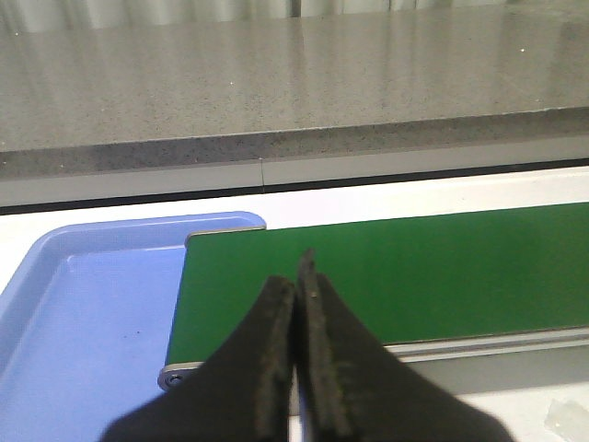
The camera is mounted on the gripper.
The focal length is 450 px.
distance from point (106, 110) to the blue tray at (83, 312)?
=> 32.1 centimeters
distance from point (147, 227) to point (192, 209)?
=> 8.6 centimeters
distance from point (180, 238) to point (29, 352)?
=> 18.5 centimeters
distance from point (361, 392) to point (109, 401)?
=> 37.1 centimeters
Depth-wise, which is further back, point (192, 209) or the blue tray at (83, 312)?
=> point (192, 209)
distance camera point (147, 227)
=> 52.8 centimeters
